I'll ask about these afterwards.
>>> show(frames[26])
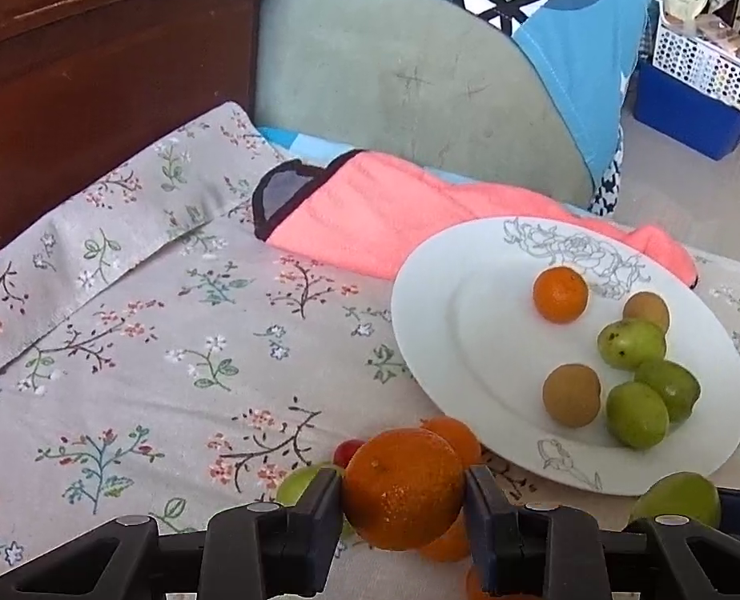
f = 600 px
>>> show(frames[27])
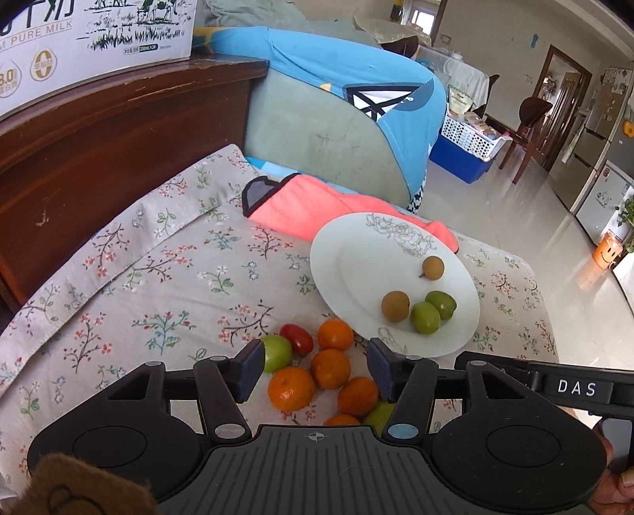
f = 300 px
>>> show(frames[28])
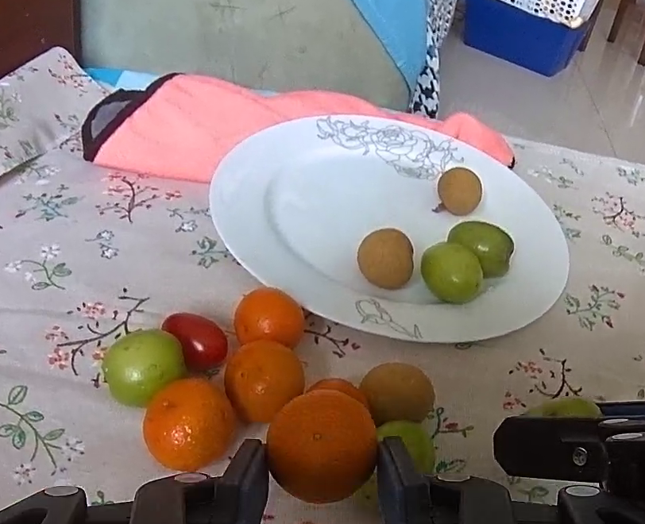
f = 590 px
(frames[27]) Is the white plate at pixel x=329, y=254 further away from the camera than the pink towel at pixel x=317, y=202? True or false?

False.

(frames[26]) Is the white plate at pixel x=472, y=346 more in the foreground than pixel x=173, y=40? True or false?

True.

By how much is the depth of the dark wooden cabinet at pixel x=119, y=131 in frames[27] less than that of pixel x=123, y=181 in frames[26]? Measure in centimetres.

12.8

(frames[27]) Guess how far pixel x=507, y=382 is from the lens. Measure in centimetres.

7.5

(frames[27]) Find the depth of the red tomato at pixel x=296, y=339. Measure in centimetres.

23.4

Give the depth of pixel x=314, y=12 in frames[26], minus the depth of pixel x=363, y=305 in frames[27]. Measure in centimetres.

18.9

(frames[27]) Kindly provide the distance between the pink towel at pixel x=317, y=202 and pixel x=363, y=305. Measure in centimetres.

15.6

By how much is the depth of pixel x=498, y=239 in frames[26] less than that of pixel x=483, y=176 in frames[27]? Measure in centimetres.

150.7

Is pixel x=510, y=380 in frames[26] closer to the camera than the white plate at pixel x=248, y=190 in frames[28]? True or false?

True.

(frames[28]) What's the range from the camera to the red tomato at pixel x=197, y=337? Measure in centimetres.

23.8

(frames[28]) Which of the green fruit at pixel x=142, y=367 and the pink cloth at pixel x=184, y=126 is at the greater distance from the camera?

pink cloth

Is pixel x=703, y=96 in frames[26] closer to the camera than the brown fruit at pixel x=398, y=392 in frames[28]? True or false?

False.

